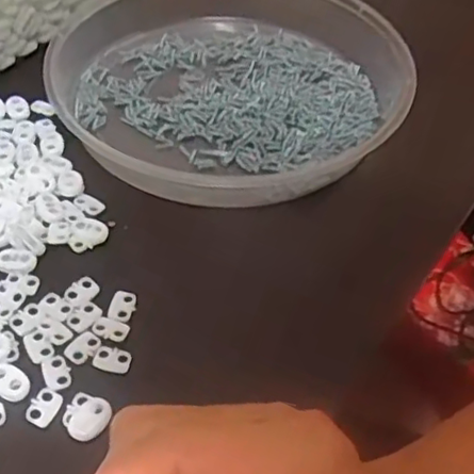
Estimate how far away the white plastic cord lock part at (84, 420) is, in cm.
30.5
